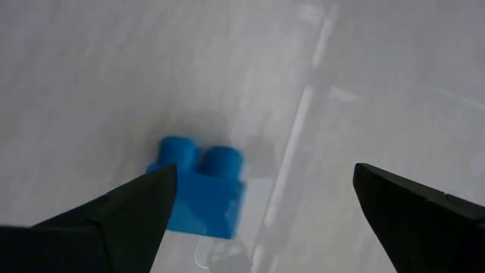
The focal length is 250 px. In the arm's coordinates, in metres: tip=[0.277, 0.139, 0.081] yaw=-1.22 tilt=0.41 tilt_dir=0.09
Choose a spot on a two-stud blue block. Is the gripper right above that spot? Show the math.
Two-stud blue block: at (208, 204)
Spot straight below the gripper: (242, 164)
Offset right in the image ≈ -0.026 m
Offset up in the image ≈ -0.022 m
Image right, in the arm's axes = (cos(yaw), sin(yaw)) = (cos(-1.22), sin(-1.22)) = (0.344, -0.939)
Image up, in the arm's axes = (-sin(yaw), cos(yaw)) = (0.939, 0.344)
Move = offset right × image right + offset up × image up = -0.026 × (0.344, -0.939) + (-0.022) × (0.939, 0.344) = (-0.030, 0.017) m
Target = tip + move = (0.277, 0.139) + (-0.030, 0.017) = (0.247, 0.156) m
Distance to move = √((-0.030)² + 0.017²) = 0.034 m
Lined up (within 0.02 m)? 0.034 ≥ 0.02, so no
